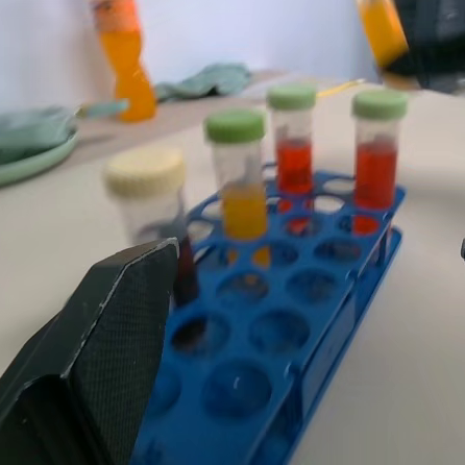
Q: From this vantage point, how far off is the green cap @ (x=237, y=125)? Reply in plain English.
A: Seen from the camera, the green cap @ (x=237, y=125) lies at a depth of 220 millimetres.
Q: What would the green cap @ (x=237, y=125) measure tip to tip? Reply in plain English.
A: The longest visible dimension of the green cap @ (x=237, y=125) is 32 millimetres.
